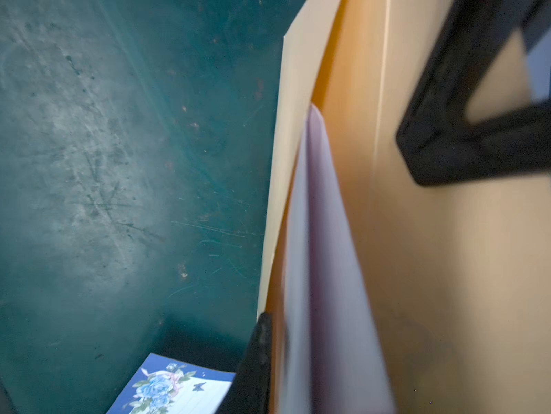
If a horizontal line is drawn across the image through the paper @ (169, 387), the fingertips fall above it.
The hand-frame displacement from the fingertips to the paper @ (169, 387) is 8.9 cm to the left, 12.0 cm down and 3.7 cm forward.
